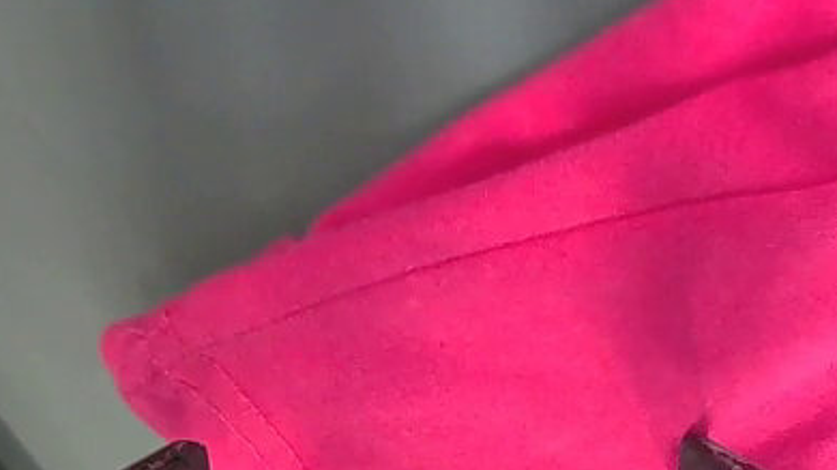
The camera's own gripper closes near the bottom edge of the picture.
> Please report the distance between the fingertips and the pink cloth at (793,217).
7.1cm
